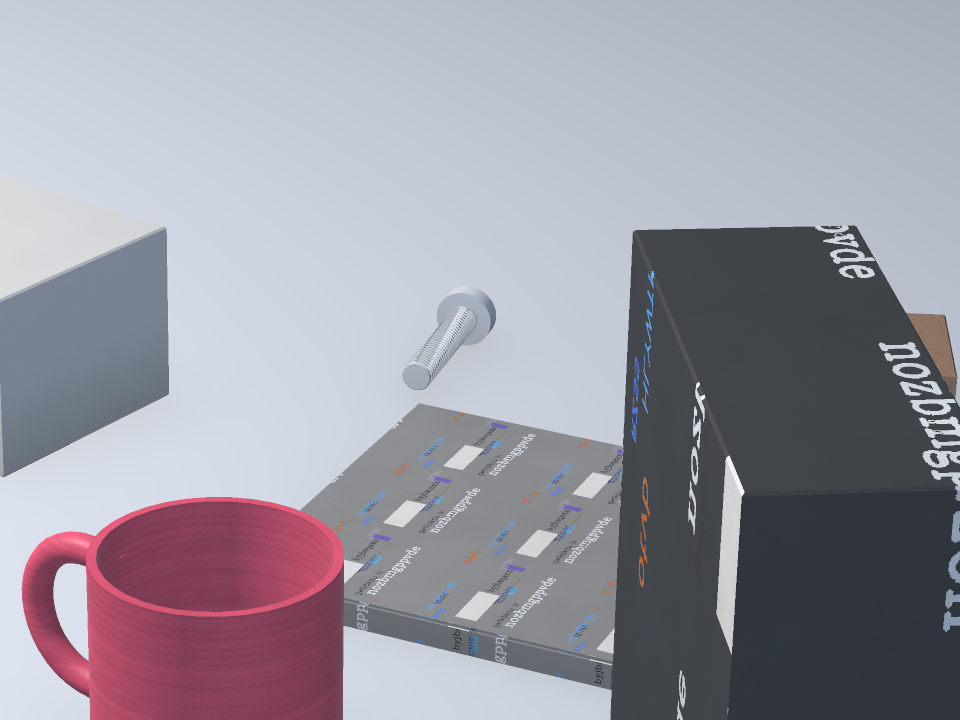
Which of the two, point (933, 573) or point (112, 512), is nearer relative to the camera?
point (933, 573)

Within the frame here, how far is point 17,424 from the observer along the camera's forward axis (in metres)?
1.237

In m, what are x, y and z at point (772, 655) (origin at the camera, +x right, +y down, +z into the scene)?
(0.069, 0.070, 0.798)

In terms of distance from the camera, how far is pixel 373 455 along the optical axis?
48.86 inches

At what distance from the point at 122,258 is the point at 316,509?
0.440 feet

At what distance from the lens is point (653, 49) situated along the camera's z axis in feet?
5.571

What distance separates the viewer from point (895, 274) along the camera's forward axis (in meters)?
1.437

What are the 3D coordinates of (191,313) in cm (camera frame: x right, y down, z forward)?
(-11.8, -1.9, 138.2)

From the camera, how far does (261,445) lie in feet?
4.167

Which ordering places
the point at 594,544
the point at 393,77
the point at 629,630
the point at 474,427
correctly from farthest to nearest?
the point at 393,77 → the point at 474,427 → the point at 594,544 → the point at 629,630

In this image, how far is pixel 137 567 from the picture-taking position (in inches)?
41.24

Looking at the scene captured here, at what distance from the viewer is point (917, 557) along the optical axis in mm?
792

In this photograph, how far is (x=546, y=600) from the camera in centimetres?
114.2

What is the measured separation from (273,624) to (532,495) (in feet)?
0.788

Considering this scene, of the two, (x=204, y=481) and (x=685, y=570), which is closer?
(x=685, y=570)

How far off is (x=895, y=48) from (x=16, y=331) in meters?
0.633

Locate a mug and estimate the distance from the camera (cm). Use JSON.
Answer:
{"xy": [196, 647], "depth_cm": 98.7}

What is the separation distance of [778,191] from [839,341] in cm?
66.8
